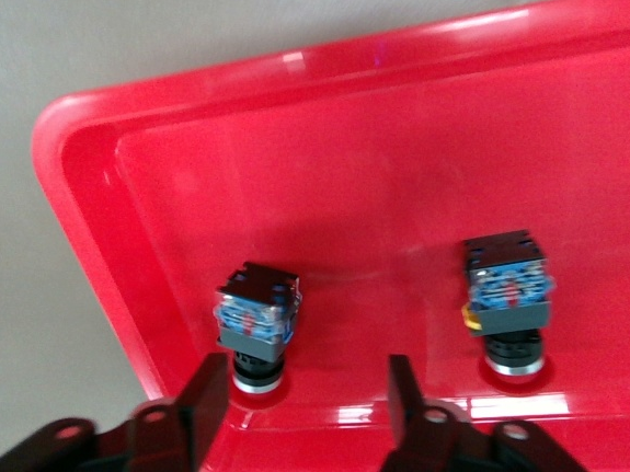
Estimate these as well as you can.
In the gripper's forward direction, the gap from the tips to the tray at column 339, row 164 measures 54mm.
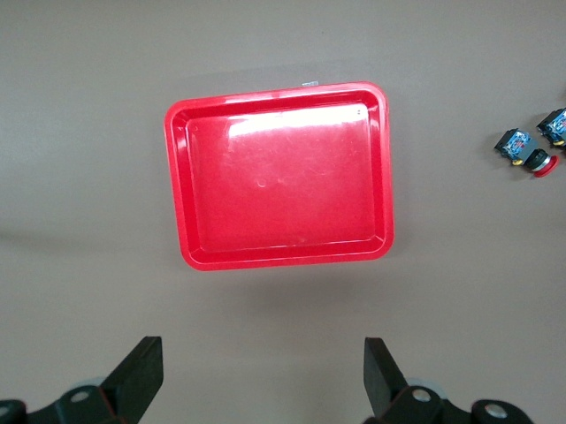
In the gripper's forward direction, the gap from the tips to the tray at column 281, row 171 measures 391mm.
